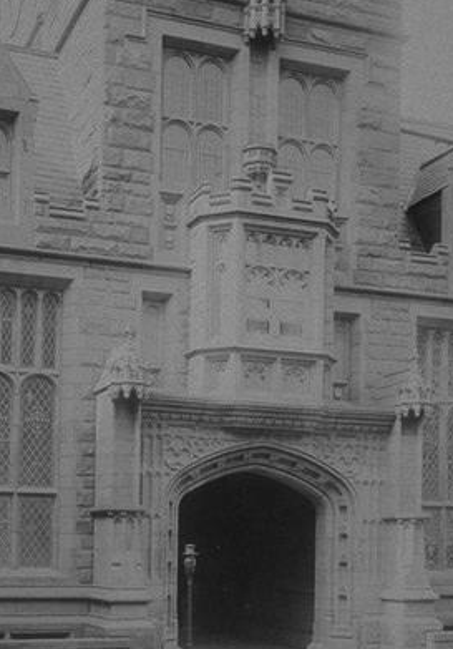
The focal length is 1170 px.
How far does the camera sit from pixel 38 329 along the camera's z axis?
15.8m

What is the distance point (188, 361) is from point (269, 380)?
125cm

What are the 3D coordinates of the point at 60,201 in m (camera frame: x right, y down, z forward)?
(-2.31, -1.71, 16.13)

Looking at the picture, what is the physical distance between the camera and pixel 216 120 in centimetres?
1720

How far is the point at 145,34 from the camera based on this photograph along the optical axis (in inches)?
650

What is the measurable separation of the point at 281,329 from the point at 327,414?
130cm

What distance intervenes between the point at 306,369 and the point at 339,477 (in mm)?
1589

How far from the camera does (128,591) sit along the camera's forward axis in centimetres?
1465

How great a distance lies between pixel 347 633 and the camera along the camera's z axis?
16.2 meters

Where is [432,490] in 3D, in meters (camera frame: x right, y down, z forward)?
(3.13, 2.51, 18.21)

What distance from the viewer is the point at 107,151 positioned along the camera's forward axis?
16.2 m

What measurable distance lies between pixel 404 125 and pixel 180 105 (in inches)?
288

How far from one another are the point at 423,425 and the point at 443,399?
4.03 feet

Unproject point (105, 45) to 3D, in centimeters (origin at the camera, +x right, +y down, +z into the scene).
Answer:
(-172, -396, 1631)

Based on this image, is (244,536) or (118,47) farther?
(244,536)

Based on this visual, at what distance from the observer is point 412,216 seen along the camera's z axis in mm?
19590

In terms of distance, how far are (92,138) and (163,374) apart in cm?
356

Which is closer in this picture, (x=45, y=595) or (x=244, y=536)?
(x=45, y=595)

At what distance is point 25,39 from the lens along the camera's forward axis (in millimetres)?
21874

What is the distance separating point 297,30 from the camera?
1759 cm

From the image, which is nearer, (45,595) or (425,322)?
(45,595)
